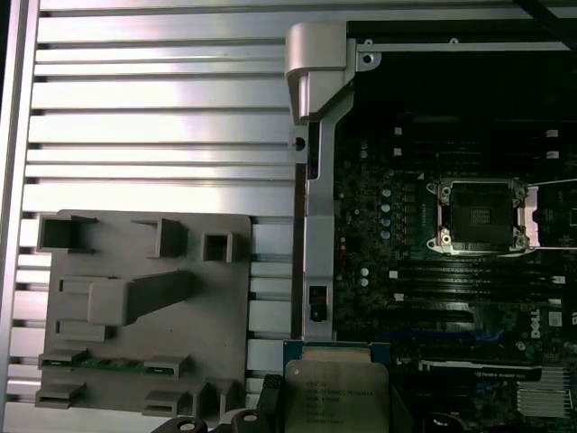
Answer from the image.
farther object (point <160, 213> | point <371, 59>) = point <160, 213>
point <416, 75> depth value (millimeters) = 243
depth of point <370, 162> (millimeters) = 352
camera-to-point <77, 416> distance (millimeters) = 372
